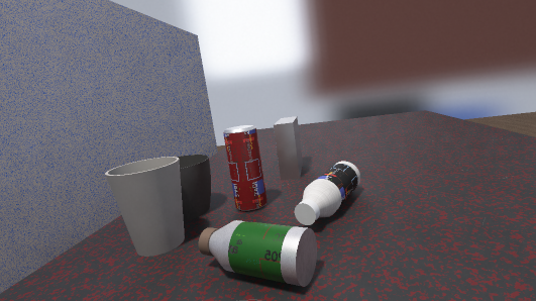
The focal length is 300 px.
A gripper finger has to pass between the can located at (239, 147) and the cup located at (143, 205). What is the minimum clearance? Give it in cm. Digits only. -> 8.0
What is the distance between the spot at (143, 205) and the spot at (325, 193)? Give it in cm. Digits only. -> 22.7
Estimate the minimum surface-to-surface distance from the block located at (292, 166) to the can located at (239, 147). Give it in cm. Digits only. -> 10.9
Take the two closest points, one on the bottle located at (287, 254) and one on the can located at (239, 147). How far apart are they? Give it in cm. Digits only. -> 12.0
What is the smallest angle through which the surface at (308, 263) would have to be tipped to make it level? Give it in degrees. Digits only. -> 90
